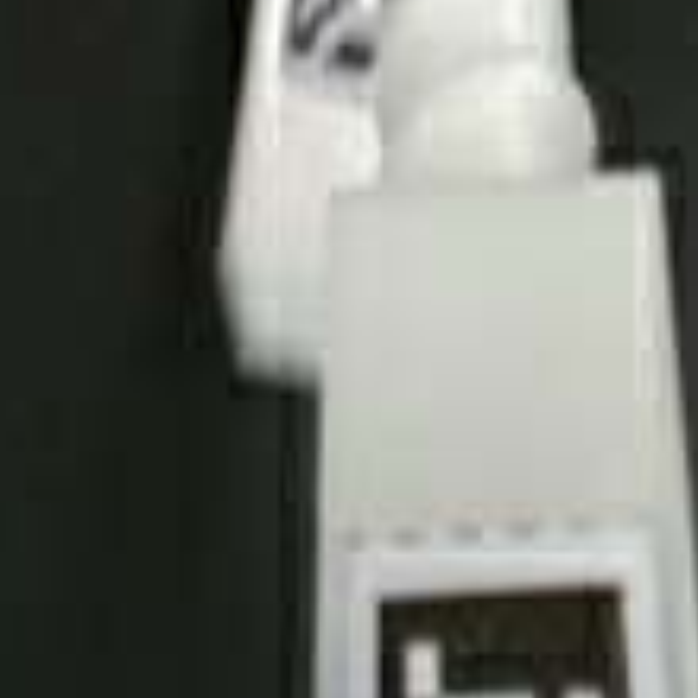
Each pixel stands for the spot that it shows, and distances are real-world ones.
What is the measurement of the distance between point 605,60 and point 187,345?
0.09 m

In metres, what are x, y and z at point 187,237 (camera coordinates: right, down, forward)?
(-0.030, -0.012, 0.188)

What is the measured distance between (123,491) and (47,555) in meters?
0.01

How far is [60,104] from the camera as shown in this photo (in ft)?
0.64

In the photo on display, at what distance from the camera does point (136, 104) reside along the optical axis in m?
0.19

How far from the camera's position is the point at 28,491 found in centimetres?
17.9

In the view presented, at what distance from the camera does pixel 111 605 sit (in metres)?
0.17

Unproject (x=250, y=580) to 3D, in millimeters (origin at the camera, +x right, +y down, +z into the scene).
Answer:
(-17, 22, 176)

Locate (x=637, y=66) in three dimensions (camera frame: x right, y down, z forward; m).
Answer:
(0.058, -0.032, 0.196)

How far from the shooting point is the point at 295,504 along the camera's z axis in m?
0.18

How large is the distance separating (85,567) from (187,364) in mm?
26

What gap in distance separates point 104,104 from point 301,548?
2.42 inches

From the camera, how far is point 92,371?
0.18m

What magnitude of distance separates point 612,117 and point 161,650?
0.332 feet

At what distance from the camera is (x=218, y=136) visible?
0.629 feet

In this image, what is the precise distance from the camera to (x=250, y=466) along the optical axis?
0.18 m

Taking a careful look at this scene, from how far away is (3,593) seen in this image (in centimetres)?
17.5
